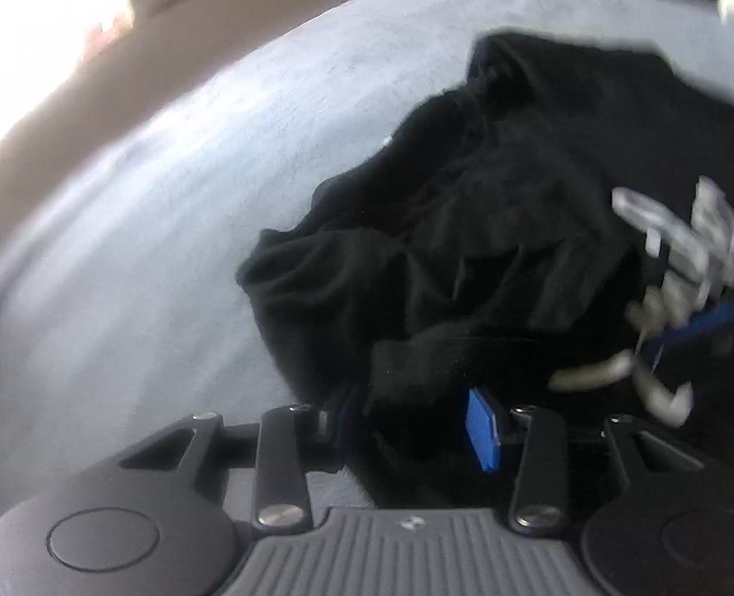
Q1. Report the point-to-point distance between the spot at (681, 112) and the black cloth at (419, 365). (in cm)
A1. 25.6 cm

Q2. Can the camera see the black t-shirt right now?
A2. Yes

Q3. I'd like the distance from the camera to the spot at (545, 492). (in cm)
A3. 6.5 cm

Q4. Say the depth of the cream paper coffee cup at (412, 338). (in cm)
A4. No cream paper coffee cup visible

Q5. Where in the image do you see the grey bed sheet, and how far from the camera (in cm)?
A5. (172, 237), 33.5 cm

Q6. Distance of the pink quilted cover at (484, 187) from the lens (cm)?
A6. Not in frame

Q7. how far away is the spot at (539, 178) from the camera in this shot
(in cm)
A7. 24.7 cm

